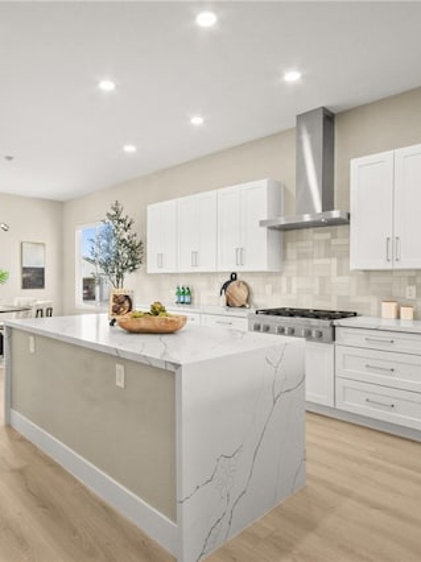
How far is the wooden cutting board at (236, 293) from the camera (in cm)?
502.7
